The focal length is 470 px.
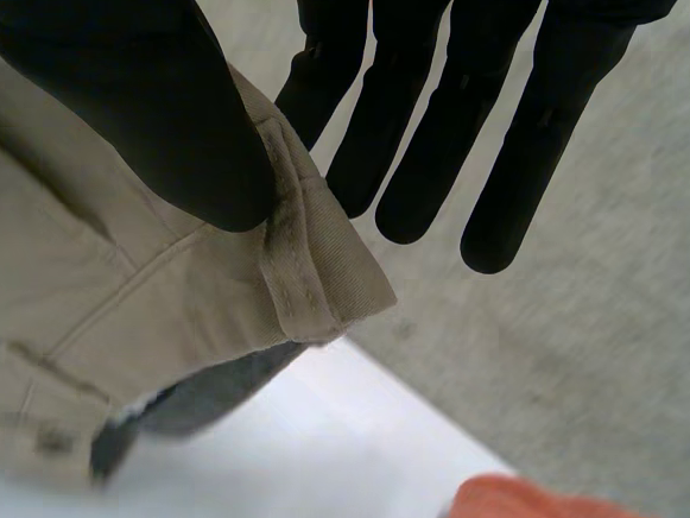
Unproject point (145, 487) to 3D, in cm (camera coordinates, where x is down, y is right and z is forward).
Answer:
(18.1, -15.8, 36.7)

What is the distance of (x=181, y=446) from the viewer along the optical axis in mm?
417

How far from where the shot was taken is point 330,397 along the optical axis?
0.59m

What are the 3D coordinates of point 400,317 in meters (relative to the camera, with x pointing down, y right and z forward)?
(0.088, 0.084, 0.705)

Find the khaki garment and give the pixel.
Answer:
(86, 284)

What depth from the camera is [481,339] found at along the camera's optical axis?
0.66m

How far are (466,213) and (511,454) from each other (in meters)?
0.35

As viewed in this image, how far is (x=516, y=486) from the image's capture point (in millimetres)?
412

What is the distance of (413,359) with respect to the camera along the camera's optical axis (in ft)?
2.31

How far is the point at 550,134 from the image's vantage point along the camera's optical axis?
4.71 inches

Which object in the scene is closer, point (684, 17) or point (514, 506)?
point (514, 506)

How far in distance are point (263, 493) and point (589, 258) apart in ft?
1.53

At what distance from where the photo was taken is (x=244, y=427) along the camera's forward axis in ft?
1.55

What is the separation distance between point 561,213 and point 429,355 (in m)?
0.27

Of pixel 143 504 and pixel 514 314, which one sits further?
pixel 514 314

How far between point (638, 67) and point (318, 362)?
1.754 ft

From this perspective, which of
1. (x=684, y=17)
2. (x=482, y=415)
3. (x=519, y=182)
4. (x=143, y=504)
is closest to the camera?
(x=519, y=182)

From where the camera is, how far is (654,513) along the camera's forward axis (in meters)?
0.59
